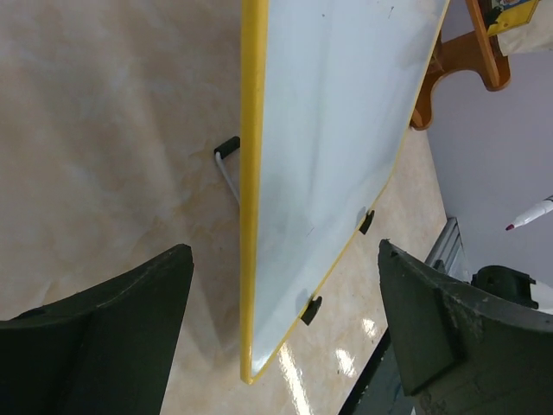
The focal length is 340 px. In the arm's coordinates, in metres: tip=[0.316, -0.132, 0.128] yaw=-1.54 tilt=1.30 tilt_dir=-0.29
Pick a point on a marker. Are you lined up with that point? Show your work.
Marker: at (527, 216)
Going straight down, the gripper lands at: (262, 254)
Error right in the picture ≈ 0.221 m
Error up in the picture ≈ 0.046 m
Picture right, in the arm's axes = (cos(yaw), sin(yaw)) = (cos(-1.54), sin(-1.54)) = (0.031, -1.000)
Picture up, in the arm's axes = (-sin(yaw), cos(yaw)) = (1.000, 0.031)
Move = error right · picture right + error up · picture up = 0.221 · (0.031, -1.000) + 0.046 · (1.000, 0.031) = (0.053, -0.220) m
New position = tip + move = (0.316, -0.132) + (0.053, -0.220) = (0.369, -0.352) m
Distance to move = √(0.053² + (-0.220)²) = 0.226 m
Lined up (within 0.02 m)? 0.226 ≥ 0.02, so no
